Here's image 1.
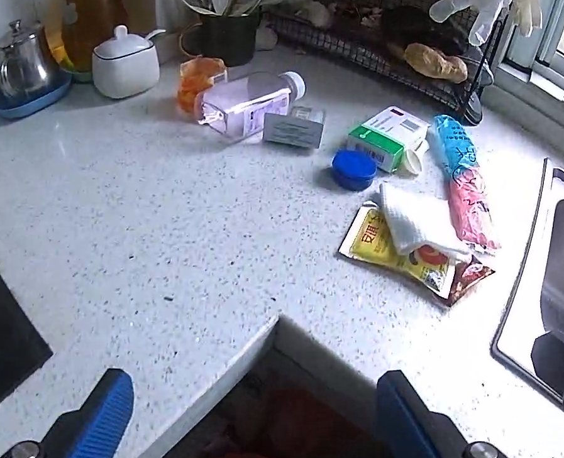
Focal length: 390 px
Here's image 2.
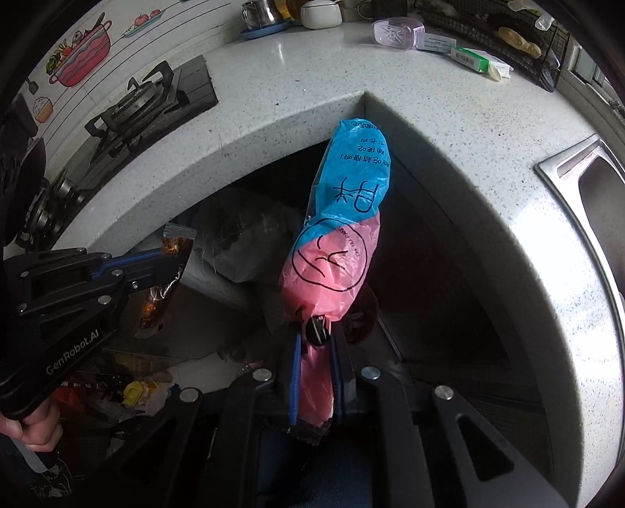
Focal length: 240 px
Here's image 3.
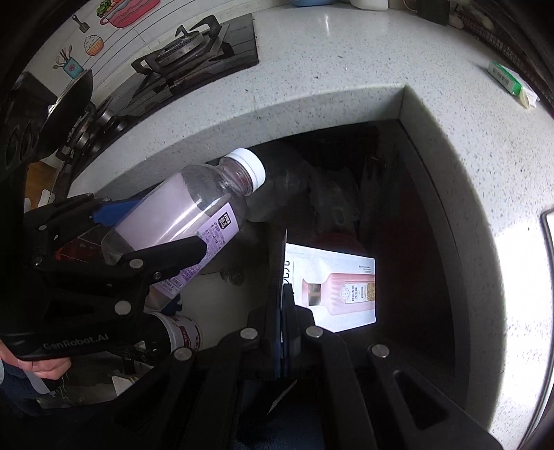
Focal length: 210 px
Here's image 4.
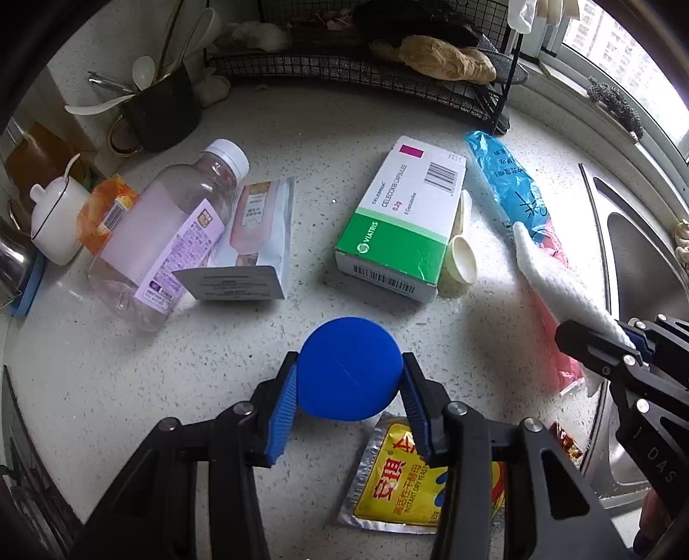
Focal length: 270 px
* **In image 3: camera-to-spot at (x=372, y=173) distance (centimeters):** 36.6
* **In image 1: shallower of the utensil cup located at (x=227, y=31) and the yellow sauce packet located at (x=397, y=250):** yellow sauce packet
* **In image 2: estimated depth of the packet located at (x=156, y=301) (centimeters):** 14.0
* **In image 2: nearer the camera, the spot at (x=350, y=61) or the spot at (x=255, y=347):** spot at (x=350, y=61)
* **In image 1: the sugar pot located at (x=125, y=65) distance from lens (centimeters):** 44.2
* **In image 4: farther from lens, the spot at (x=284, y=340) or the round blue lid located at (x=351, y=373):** spot at (x=284, y=340)
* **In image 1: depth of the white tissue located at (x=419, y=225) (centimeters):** 32.3
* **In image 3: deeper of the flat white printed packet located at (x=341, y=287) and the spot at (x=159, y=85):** spot at (x=159, y=85)
